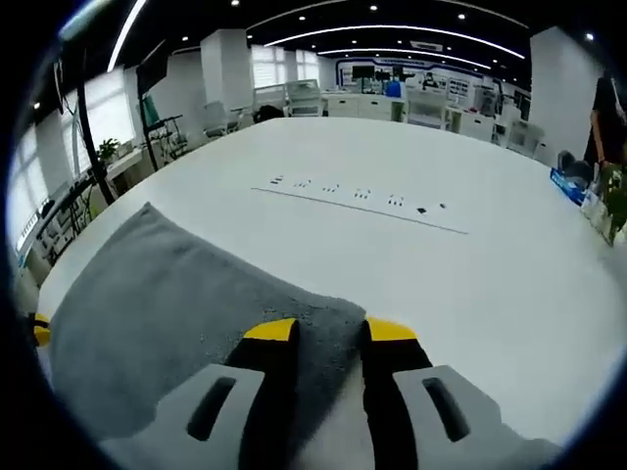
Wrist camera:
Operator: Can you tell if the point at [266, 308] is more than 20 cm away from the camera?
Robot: no
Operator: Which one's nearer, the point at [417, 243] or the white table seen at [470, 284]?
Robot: white table seen at [470, 284]
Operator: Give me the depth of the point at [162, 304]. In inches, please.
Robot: 5.3
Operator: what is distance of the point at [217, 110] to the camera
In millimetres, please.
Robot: 2554
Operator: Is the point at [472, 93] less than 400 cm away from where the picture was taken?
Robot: yes
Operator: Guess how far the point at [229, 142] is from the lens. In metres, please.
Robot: 0.565
